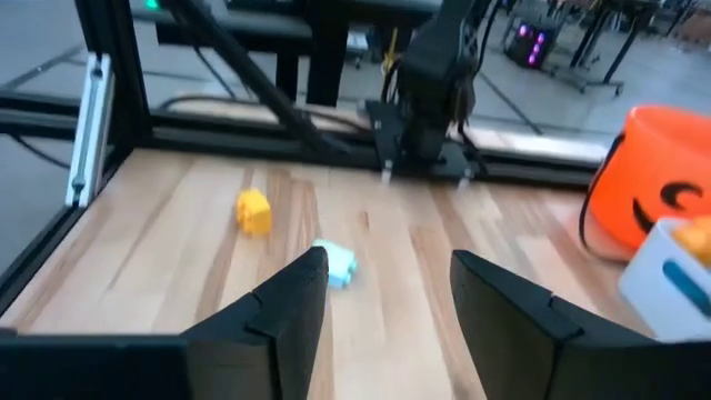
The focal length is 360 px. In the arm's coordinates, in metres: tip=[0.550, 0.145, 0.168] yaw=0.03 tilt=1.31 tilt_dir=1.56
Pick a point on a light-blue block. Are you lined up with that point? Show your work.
Light-blue block: pixel (341, 257)
Spot straight below the gripper: below the image
Error right in the image ≈ 0.000 m
Error up in the image ≈ 0.160 m
Image right, in the arm's axes = (cos(yaw), sin(yaw)) = (cos(0.03), sin(0.03)) = (1.000, 0.030)
Image up, in the arm's axes = (-sin(yaw), cos(yaw)) = (-0.030, 1.000)
Move = error right × image right + error up × image up = 0.000 × (1.000, 0.030) + 0.160 × (-0.030, 1.000) = (-0.005, 0.160) m
Target = tip + move = (0.550, 0.145) + (-0.005, 0.160) = (0.545, 0.305) m
Distance to move = √((-0.005)² + 0.160²) = 0.160 m
Lined up (within 0.02 m)? 0.160 ≥ 0.02, so no
